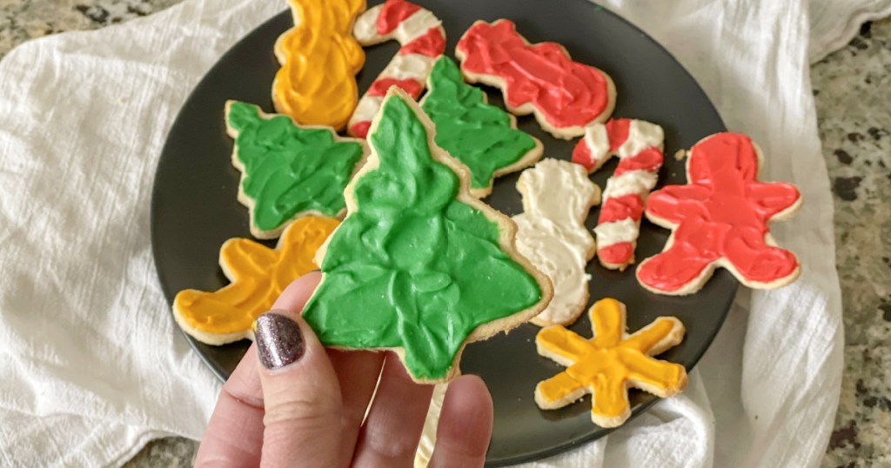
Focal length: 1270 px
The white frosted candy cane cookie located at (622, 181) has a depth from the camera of 52 cm.
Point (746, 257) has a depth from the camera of 49 cm.
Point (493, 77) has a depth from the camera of 55 cm.
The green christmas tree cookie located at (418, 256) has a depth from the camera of 40 cm.
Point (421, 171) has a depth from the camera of 40 cm.
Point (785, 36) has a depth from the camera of 57 cm.
